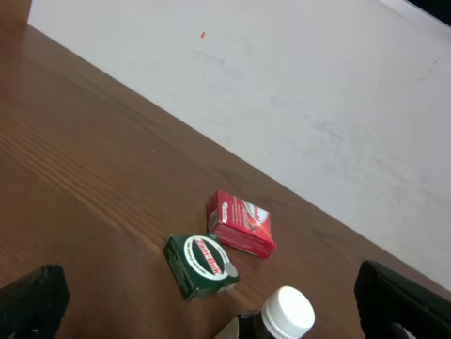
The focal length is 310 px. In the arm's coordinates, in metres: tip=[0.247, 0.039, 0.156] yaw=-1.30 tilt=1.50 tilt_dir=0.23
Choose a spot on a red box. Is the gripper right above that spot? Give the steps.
Red box: at (238, 220)
Where the gripper would land: below the image
Gap right in the image ≈ 0.121 m
Gap up in the image ≈ 0.232 m
Image right, in the arm's axes = (cos(yaw), sin(yaw)) = (cos(-1.30), sin(-1.30)) = (0.267, -0.964)
Image up, in the arm's axes = (-sin(yaw), cos(yaw)) = (0.964, 0.267)
Move = gap right · image right + gap up · image up = 0.121 · (0.267, -0.964) + 0.232 · (0.964, 0.267) = (0.256, -0.055) m
New position = tip + move = (0.247, 0.039) + (0.256, -0.055) = (0.503, -0.016) m
Length of the move = √(0.256² + (-0.055)²) = 0.262 m
Lined up (within 0.02 m)? 0.262 ≥ 0.02, so no
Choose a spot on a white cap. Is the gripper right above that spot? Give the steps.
White cap: at (288, 314)
Where the gripper would land: below the image
Gap right in the image ≈ 0.095 m
Gap up in the image ≈ 0.054 m
Image right, in the arm's axes = (cos(yaw), sin(yaw)) = (cos(-1.30), sin(-1.30)) = (0.267, -0.964)
Image up, in the arm's axes = (-sin(yaw), cos(yaw)) = (0.964, 0.267)
Move = gap right · image right + gap up · image up = 0.095 · (0.267, -0.964) + 0.054 · (0.964, 0.267) = (0.077, -0.077) m
New position = tip + move = (0.247, 0.039) + (0.077, -0.077) = (0.324, -0.038) m
Length of the move = √(0.077² + (-0.077)²) = 0.109 m
Lined up (within 0.02 m)? 0.109 ≥ 0.02, so no
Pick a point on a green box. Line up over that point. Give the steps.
Green box: at (207, 276)
Where the gripper would land: below the image
Gap right in the image ≈ 0.083 m
Gap up in the image ≈ 0.138 m
Image right, in the arm's axes = (cos(yaw), sin(yaw)) = (cos(-1.30), sin(-1.30)) = (0.267, -0.964)
Image up, in the arm's axes = (-sin(yaw), cos(yaw)) = (0.964, 0.267)
Move = gap right · image right + gap up · image up = 0.083 · (0.267, -0.964) + 0.138 · (0.964, 0.267) = (0.155, -0.043) m
New position = tip + move = (0.247, 0.039) + (0.155, -0.043) = (0.402, -0.004) m
Length of the move = √(0.155² + (-0.043)²) = 0.161 m
Lined up before the move (within 0.02 m)? 0.161 ≥ 0.02, so no
